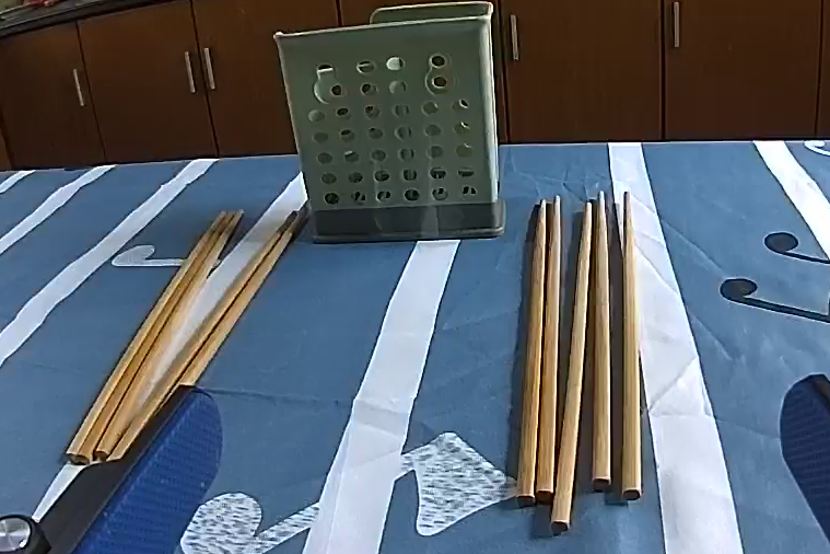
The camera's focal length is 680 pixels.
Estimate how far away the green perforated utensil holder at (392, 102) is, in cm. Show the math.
Real span ≈ 12.9 cm
Edge pixels: (294, 130), (495, 118)
Span in the image = √((495 − 294)² + (130 − 118)²) = 201 px
Distance = focal length × real span / span in the image = 680 × 12.9 / 201 = 43.6 cm
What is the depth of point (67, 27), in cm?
152.6
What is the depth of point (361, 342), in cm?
34.1
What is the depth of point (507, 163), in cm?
56.1
